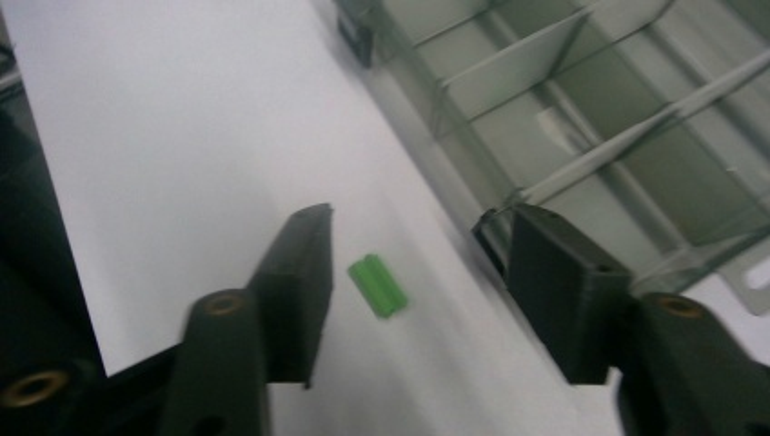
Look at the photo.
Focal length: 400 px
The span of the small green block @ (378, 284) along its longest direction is 1 inch.
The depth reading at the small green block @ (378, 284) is 6 inches.
